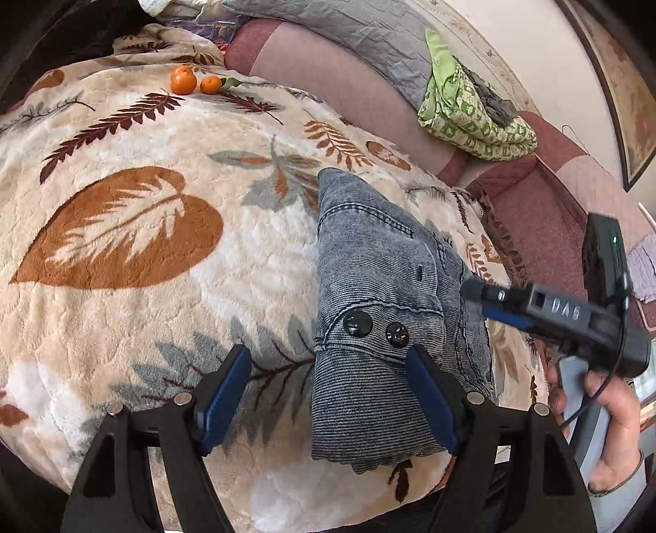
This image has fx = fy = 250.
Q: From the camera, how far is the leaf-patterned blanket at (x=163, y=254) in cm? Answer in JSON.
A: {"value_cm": 13.0}
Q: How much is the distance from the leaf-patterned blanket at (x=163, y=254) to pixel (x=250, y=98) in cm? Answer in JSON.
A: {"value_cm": 35.1}
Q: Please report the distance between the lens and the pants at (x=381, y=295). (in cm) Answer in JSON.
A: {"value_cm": 13.6}
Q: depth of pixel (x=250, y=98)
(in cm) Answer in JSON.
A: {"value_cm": 32.5}
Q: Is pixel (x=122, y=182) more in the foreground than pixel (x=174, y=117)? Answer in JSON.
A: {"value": true}
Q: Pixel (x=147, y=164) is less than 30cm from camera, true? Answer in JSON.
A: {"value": true}
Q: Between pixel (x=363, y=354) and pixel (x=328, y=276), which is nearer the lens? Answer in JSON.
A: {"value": "pixel (x=363, y=354)"}
